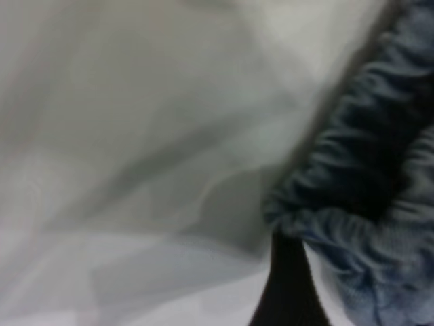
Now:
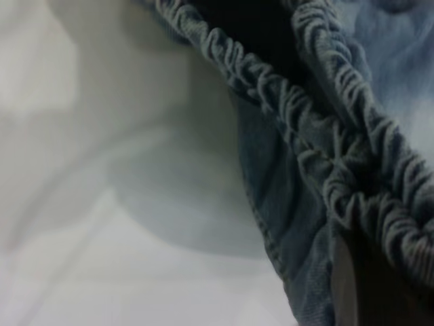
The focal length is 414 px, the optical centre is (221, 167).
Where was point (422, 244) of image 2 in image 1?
on the gripper
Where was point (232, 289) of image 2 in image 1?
out of view
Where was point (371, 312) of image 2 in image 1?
on the gripper
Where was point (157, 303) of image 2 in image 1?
out of view
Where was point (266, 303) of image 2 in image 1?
out of view
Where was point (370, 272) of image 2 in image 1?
on the gripper
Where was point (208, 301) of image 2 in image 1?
out of view
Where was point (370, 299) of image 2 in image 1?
on the gripper
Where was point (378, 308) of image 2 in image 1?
on the gripper
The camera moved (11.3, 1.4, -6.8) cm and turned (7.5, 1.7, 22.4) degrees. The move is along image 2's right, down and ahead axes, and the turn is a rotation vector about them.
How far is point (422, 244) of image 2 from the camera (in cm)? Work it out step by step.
Match in image 1: it moves with the camera, so can't triangulate
Depth by eye ≈ 10.9 cm
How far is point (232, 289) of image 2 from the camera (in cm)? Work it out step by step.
Match in image 1: out of view, so can't triangulate
Depth by eye ≈ 31.3 cm
